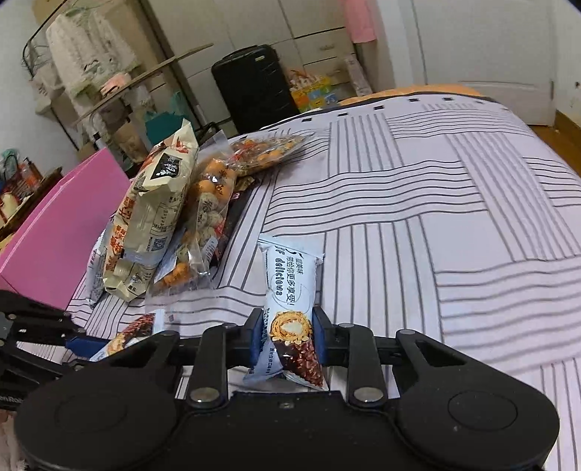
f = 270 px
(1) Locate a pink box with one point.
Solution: 62,232
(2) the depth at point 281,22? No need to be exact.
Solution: around 1284 millimeters
